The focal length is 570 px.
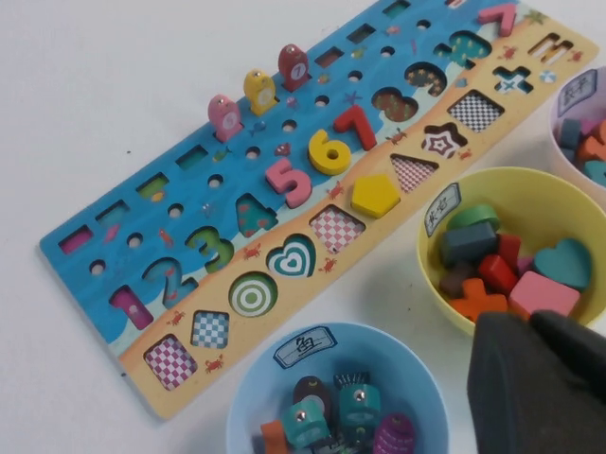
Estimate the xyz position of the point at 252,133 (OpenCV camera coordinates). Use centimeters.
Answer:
(-4.3, -8.1, 47.3)

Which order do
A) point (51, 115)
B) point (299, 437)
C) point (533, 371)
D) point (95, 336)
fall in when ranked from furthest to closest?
point (51, 115) > point (95, 336) > point (299, 437) > point (533, 371)

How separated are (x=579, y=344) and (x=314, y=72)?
436 mm

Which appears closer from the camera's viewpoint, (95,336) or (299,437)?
(299,437)

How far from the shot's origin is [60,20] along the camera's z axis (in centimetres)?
59.0

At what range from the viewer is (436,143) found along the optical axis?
0.449m

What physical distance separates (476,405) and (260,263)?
305 millimetres

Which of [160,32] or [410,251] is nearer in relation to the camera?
[410,251]

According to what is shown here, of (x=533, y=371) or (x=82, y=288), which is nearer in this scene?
(x=533, y=371)

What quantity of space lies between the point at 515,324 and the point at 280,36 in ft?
1.566

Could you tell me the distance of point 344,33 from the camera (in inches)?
20.64

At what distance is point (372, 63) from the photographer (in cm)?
49.9

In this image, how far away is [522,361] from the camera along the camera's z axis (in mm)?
90

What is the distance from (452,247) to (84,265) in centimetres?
26.5

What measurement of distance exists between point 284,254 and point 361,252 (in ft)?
0.182

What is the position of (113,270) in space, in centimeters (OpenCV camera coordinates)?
(-14.0, 2.8, 42.4)

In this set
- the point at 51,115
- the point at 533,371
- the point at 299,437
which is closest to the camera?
the point at 533,371

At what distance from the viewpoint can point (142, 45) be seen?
0.553 m

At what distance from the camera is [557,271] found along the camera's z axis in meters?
0.355

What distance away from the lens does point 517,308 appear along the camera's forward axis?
1.143ft

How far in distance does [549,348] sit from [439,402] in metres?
0.215

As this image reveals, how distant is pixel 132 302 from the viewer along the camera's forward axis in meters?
0.410

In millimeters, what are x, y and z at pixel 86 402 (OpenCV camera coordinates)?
(-142, 111, 378)
